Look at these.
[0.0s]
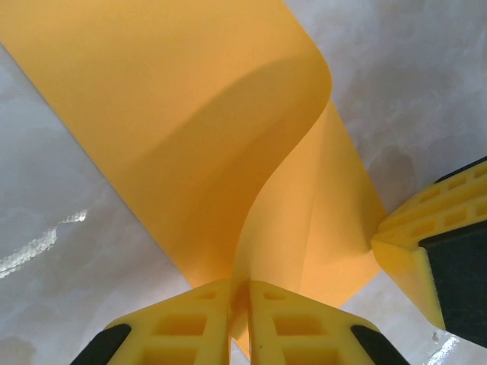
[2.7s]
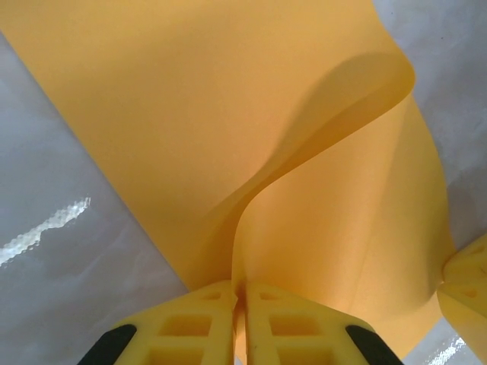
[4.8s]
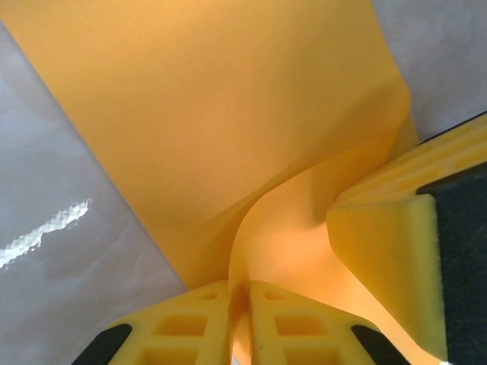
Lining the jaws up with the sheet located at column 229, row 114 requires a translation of 0.4 centimeters left and 5.3 centimeters up.
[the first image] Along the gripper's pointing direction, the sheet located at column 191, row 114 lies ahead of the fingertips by 4.4 centimeters.
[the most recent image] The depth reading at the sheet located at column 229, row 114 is 8.5 centimeters.
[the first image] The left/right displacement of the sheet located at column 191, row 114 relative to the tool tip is 1.9 centimeters left.
